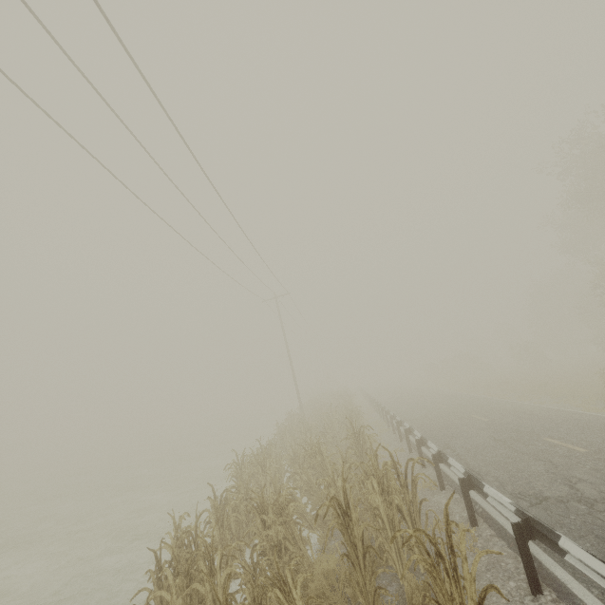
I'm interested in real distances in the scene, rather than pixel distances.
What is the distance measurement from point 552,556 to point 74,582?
11160mm

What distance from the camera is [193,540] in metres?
5.58

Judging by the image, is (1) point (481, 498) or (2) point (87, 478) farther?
(2) point (87, 478)

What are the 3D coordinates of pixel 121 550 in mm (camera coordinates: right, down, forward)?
(-5695, 7792, 9509)

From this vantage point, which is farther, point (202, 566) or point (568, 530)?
point (568, 530)

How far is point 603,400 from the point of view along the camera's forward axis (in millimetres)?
14408

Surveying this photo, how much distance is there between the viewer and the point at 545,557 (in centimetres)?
479

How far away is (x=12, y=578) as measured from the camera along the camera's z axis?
9.04 metres

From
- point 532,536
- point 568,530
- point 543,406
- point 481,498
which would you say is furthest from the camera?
point 543,406

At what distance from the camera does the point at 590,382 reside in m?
19.0

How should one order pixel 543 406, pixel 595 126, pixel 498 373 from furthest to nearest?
pixel 498 373 > pixel 595 126 > pixel 543 406

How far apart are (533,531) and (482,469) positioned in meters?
4.71

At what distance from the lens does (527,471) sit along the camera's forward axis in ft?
25.8

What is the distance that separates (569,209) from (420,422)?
68.0ft

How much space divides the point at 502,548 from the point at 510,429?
789 cm

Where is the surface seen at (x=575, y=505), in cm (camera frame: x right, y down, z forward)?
(535, 400, 595)

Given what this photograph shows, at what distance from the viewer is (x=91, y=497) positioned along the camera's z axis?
16.9 metres

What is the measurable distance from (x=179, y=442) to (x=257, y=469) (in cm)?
2807

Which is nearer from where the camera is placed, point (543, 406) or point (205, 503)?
point (205, 503)
